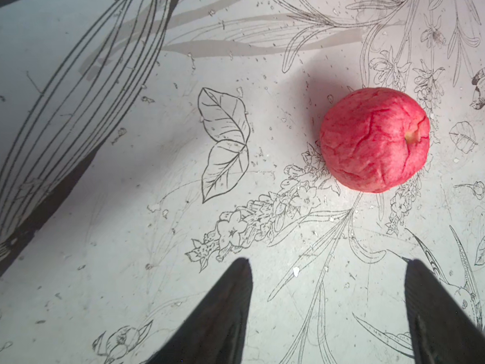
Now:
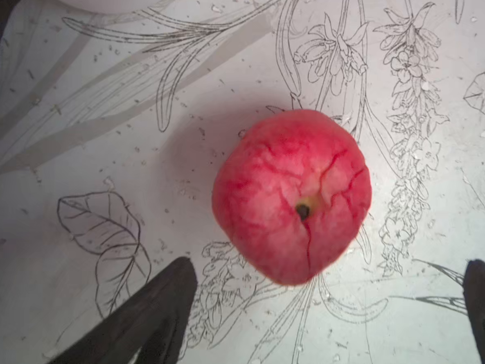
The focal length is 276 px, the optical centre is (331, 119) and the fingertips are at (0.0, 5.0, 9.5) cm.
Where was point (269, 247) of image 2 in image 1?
[389, 150]
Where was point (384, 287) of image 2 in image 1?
[385, 241]
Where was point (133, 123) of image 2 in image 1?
[267, 58]
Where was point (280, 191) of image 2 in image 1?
[402, 121]
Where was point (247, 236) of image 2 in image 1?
[379, 140]
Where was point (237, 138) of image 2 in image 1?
[326, 99]
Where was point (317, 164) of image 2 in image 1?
[418, 116]
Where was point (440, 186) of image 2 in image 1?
[428, 184]
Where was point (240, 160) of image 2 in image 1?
[380, 97]
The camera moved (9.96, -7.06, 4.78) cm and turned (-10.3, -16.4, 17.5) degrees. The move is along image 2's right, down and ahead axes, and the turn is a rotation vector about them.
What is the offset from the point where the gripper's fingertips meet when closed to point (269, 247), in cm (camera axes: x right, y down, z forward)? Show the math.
Same point in image 1: (389, 150)
Lens distortion: small
Corrected for the turn = (389, 150) rotated by (10.3, 16.4, -17.5) degrees = (478, 67)
Shift in x = 478 − 269 = 209 px
Pixels from centre = 478 − 331 = 147 px
Depth = (focal length × move right − pixels from centre × move ahead) ÷ shift = (276 × 9.96 − 147 × 4.78) ÷ 209 = (2748.96 − 702.66) ÷ 209 = 2046.3 ÷ 209 = 9.8 cm
Right of the camera ≈ -2.2 cm
Down from the camera ≈ 4.3 cm
Offset = (right, down, depth) − fingertips = (-2.2, 4.3, 9.8) − (0.0, 5.0, 9.5) = (-2.2, -0.7, 0.3) cm
Between the fingers? maybe
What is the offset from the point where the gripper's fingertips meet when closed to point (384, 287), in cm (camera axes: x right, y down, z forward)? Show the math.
Same point in image 1: (385, 241)
Lens distortion: small
Corrected for the turn = (385, 241) rotated by (10.3, 16.4, -17.5) degrees = (498, 162)
Shift in y = 162 − 287 = -125 px
Pixels from centre = 162 − 119 = 43 px
Depth = (focal length × move down − pixels from centre × move ahead) ÷ shift = (276 × (-7.06) − 43 × 4.78) ÷ (-125) = (-1948.56 − 205.54) ÷ (-125) = -2154.1 ÷ (-125) = 17.2 cm
Right of the camera ≈ 3.4 cm
Down from the camera ≈ 9.8 cm
Offset = (right, down, depth) − fingertips = (3.4, 9.8, 17.2) − (0.0, 5.0, 9.5) = (3.4, 4.8, 7.7) cm
Between the fingers? no
